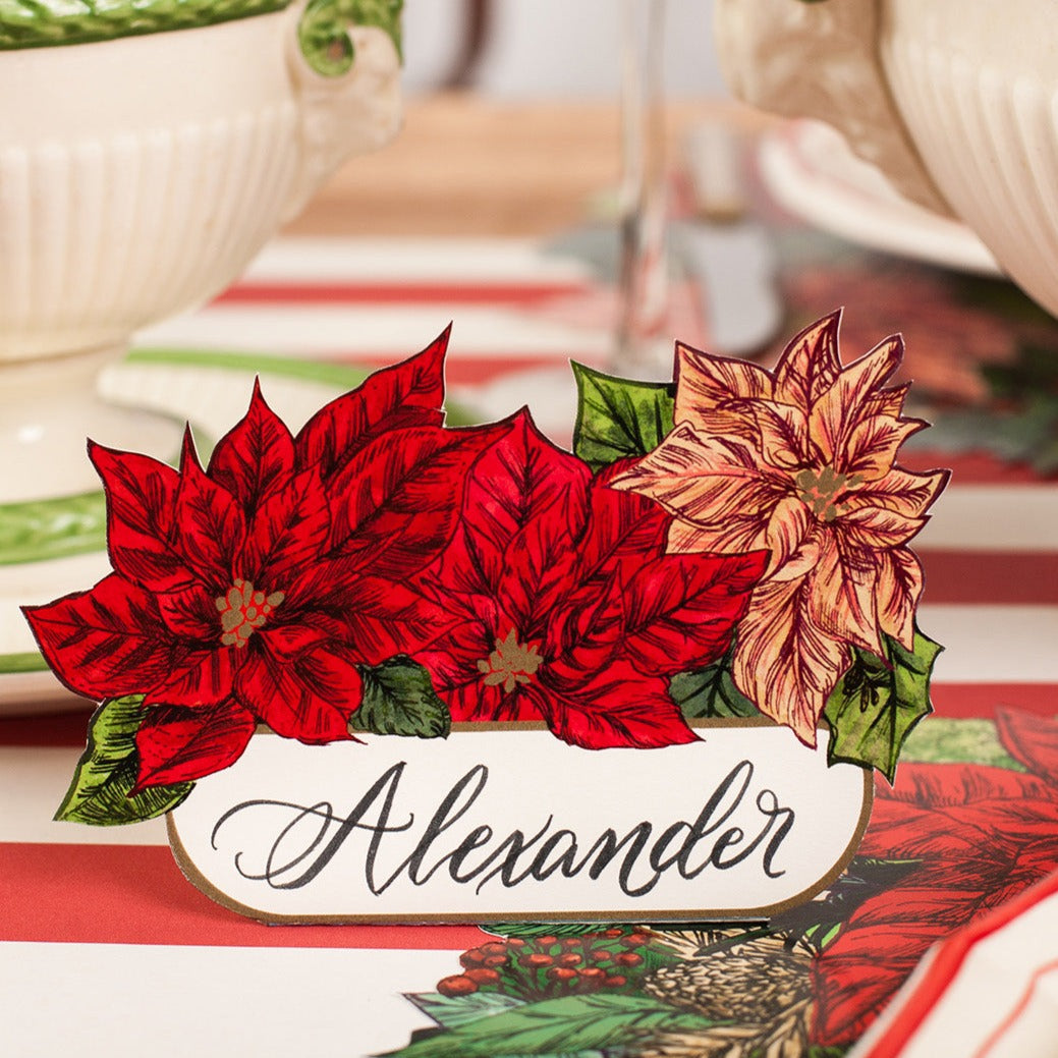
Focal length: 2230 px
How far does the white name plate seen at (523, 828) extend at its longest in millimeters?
92 mm.
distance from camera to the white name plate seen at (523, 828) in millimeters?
294 mm.
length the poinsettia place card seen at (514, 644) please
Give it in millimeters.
112 mm.
